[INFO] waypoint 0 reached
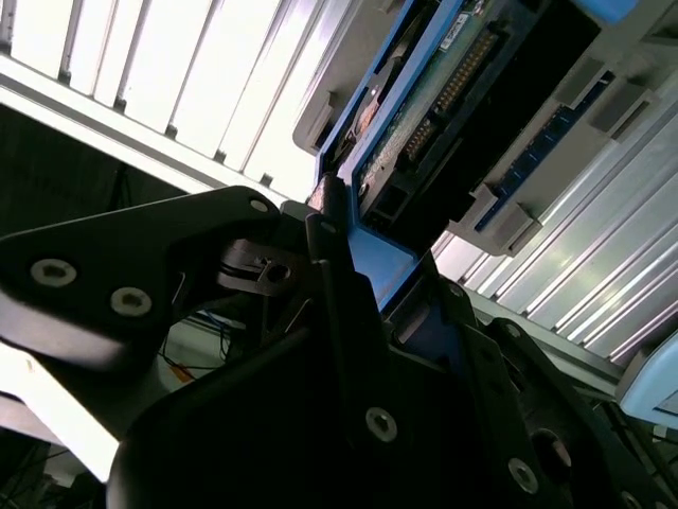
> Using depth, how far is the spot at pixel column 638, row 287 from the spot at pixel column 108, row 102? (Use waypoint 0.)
About 478 mm.
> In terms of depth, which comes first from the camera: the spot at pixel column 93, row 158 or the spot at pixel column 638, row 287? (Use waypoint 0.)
The spot at pixel column 638, row 287.
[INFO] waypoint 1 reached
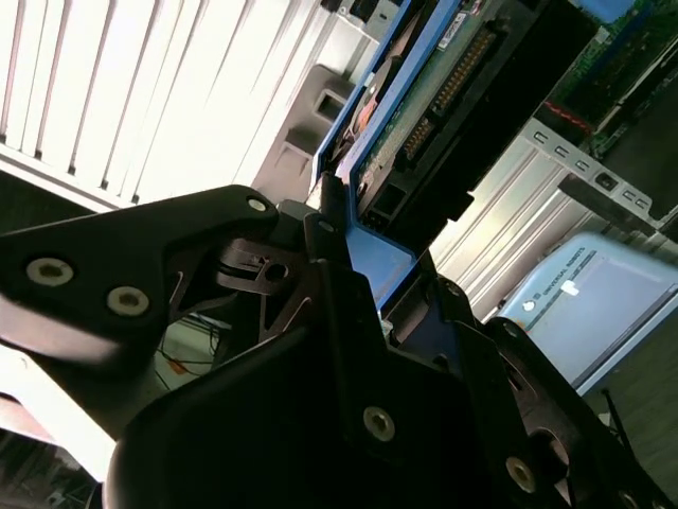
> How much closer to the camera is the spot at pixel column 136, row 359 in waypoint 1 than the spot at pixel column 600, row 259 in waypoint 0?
302 mm.
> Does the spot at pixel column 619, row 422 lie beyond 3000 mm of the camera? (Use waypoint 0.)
No.
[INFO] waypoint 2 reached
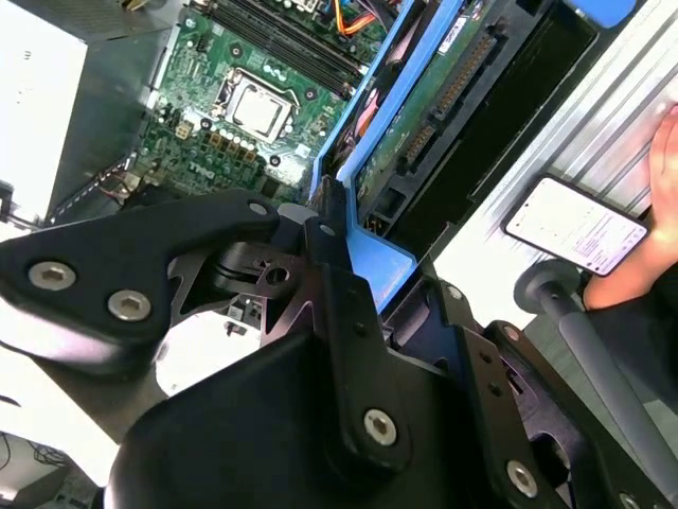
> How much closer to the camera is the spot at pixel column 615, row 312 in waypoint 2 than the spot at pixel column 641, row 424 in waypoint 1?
1405 mm.
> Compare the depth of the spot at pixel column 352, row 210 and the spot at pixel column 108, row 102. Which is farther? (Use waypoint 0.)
The spot at pixel column 108, row 102.
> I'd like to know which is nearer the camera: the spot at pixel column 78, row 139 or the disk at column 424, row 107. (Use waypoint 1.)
The disk at column 424, row 107.
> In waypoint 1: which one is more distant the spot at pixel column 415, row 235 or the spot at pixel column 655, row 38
The spot at pixel column 655, row 38.
